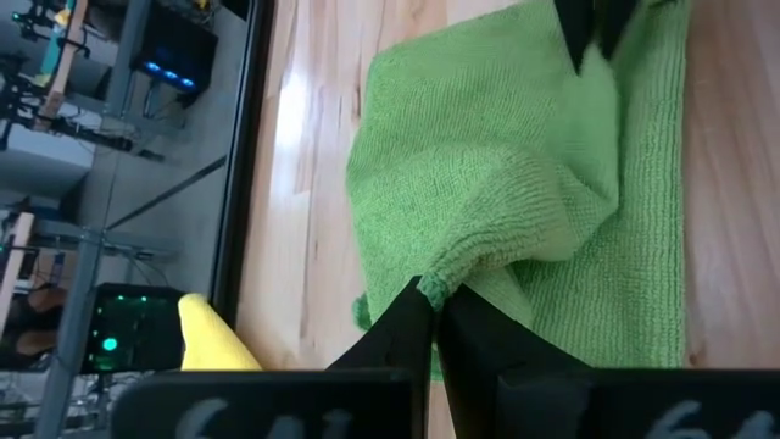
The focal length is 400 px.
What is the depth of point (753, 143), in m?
0.134
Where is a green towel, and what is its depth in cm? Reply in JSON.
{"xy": [516, 174], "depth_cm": 11.7}
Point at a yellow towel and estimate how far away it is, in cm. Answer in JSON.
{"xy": [215, 349], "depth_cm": 30.0}
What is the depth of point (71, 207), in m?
3.737
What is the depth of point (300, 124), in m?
0.341
